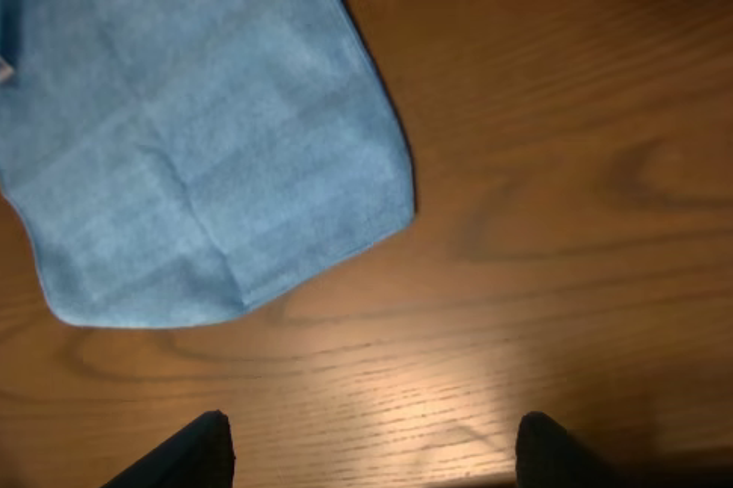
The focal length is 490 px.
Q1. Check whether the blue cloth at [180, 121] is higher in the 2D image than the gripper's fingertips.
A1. Yes

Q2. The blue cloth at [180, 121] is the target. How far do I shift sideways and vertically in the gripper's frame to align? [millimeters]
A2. Left by 130 mm / up by 25 mm

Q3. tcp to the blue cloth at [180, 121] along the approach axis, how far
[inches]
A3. Approx. 10.7 in

